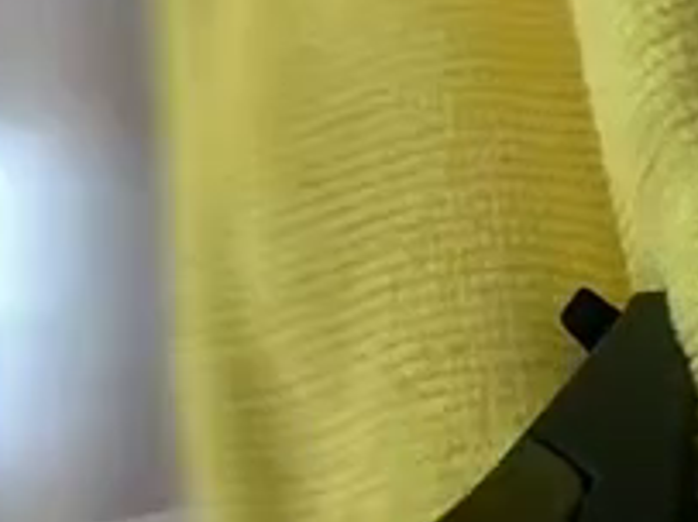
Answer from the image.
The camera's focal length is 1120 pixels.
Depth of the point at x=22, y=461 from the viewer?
18.2cm.
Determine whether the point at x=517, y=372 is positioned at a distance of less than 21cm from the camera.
Yep.
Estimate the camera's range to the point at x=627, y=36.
10.8cm.
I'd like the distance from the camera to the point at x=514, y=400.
11.3cm.
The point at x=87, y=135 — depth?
18.5cm.
